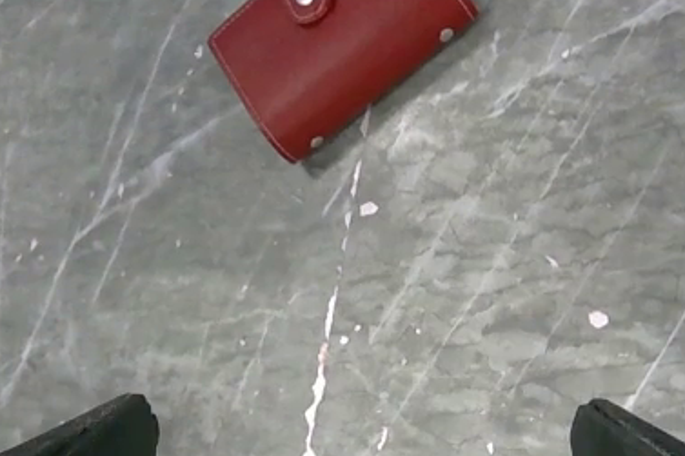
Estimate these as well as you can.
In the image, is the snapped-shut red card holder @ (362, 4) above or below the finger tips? In the image, the snapped-shut red card holder @ (362, 4) is above the finger tips.
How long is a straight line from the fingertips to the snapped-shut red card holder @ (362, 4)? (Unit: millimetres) About 219 mm straight-line.
